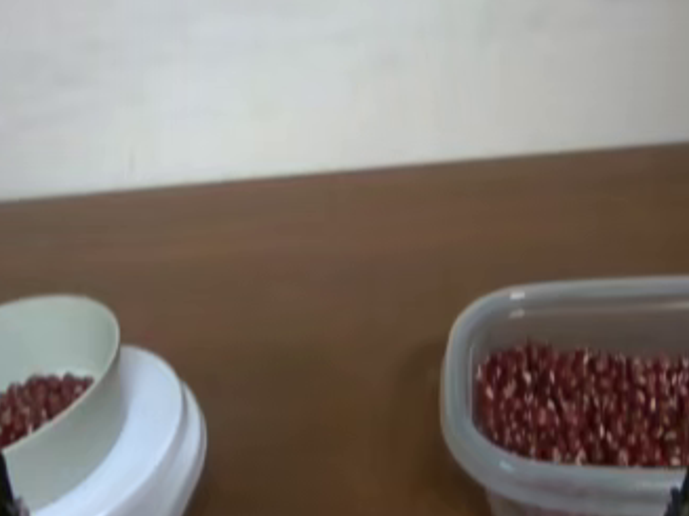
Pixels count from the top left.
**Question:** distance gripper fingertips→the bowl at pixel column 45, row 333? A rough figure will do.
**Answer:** Measured from the fingertips, the bowl at pixel column 45, row 333 is 32 centimeters away.

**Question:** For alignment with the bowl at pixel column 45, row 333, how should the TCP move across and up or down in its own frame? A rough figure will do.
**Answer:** The sideways and vertical offset from the gripper's axis to the bowl at pixel column 45, row 333 is 16 centimeters to the left and 13 centimeters down.

